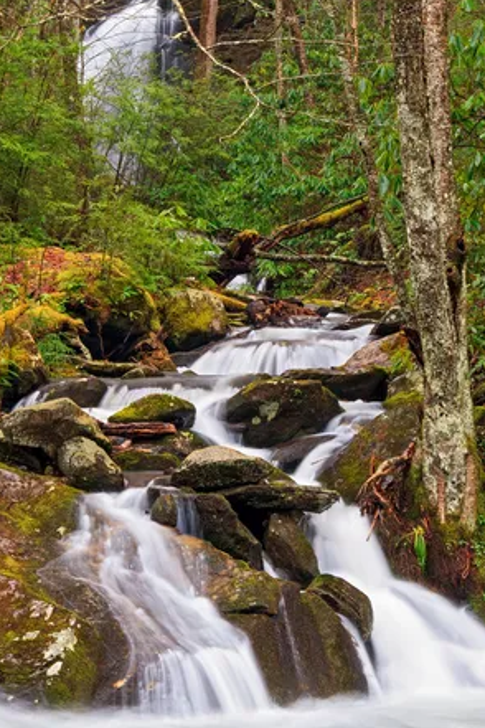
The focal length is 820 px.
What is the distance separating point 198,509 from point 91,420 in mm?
1766

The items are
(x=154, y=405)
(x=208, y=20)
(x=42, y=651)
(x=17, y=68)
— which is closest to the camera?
(x=42, y=651)

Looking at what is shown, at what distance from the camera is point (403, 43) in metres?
6.08

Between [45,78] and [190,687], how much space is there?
1140 centimetres

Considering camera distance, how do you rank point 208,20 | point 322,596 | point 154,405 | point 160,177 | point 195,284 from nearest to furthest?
point 322,596
point 154,405
point 195,284
point 160,177
point 208,20

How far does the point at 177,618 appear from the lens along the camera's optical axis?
211 inches

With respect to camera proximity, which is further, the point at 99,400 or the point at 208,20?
the point at 208,20

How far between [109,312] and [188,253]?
2.23m

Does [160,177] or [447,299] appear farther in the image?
[160,177]

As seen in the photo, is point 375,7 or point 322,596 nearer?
point 322,596

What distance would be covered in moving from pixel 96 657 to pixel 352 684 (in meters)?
1.72

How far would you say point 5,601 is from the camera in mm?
4768

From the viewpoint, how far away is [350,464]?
766 cm

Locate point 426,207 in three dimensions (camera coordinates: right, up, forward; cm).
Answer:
(136, 116, 613)

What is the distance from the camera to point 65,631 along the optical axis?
4.63 m

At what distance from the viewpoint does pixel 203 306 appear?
1359 centimetres

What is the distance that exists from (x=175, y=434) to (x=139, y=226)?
528cm

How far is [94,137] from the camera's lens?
15.2m

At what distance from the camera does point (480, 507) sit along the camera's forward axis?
649cm

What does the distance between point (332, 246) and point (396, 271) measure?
8665 mm

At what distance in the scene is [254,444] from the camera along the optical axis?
908 cm

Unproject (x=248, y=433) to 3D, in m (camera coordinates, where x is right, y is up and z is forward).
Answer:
(0.06, -0.77, 9.15)

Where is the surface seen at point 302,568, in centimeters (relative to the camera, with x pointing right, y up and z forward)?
(46, -157, 627)
